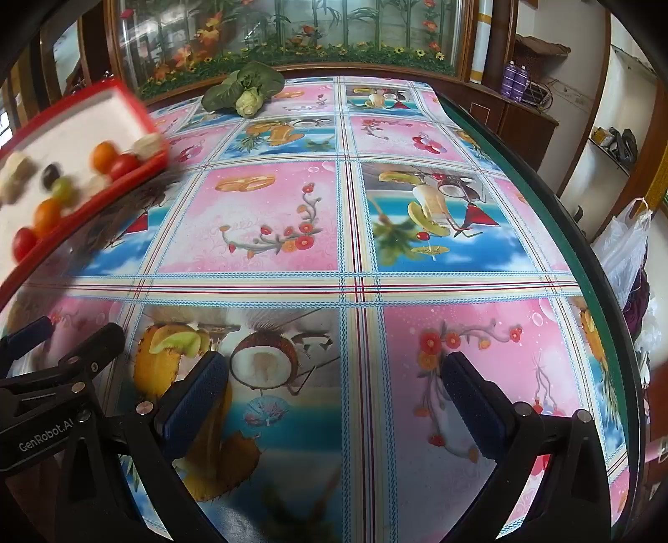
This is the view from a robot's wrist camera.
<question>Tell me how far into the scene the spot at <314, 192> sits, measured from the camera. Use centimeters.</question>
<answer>18.7</answer>
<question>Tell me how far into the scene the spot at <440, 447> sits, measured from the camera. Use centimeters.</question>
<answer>8.5</answer>
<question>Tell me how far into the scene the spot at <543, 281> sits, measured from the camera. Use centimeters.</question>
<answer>13.6</answer>
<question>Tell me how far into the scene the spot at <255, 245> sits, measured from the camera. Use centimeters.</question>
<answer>15.5</answer>
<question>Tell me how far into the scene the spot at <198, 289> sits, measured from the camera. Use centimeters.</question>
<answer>13.5</answer>
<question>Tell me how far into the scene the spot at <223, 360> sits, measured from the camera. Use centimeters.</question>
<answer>10.3</answer>
